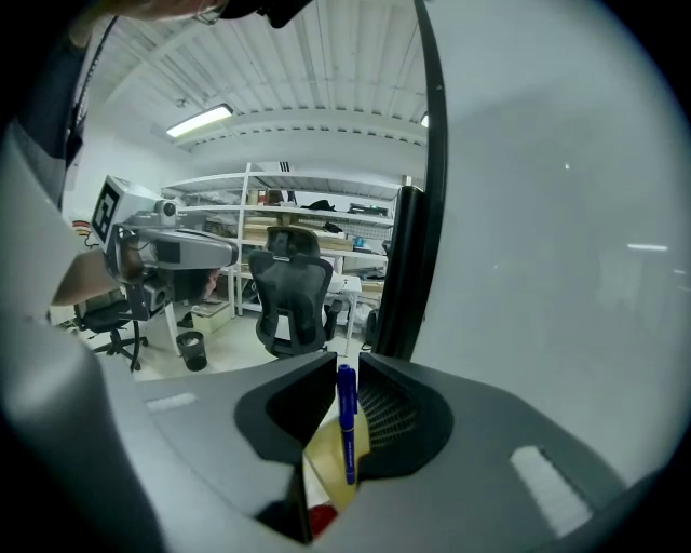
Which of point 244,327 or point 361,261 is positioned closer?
point 244,327

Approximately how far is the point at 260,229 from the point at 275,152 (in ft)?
4.821

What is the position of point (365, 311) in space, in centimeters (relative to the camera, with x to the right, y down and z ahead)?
(21.6, 45.8, 197.7)

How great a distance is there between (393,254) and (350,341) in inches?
73.28

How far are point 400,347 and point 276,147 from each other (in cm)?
310.1

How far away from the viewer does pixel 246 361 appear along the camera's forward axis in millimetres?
1276

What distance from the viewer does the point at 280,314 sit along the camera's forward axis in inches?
36.27

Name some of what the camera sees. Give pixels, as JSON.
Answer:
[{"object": "blue marker", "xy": [347, 422]}, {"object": "yellow holder", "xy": [330, 459]}]

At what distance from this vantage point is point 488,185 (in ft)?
0.308

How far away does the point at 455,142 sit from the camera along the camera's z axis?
0.356 ft

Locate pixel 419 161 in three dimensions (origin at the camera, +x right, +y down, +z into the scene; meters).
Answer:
(1.132, -1.788, 2.174)

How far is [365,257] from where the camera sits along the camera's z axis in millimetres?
1819

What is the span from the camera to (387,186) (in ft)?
5.629

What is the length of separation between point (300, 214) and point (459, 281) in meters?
2.007

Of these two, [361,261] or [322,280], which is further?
[361,261]

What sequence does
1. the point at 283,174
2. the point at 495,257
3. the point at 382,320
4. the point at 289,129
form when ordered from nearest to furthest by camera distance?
the point at 495,257
the point at 382,320
the point at 283,174
the point at 289,129

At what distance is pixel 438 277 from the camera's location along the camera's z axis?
0.133m

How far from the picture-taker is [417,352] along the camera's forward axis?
0.472 feet
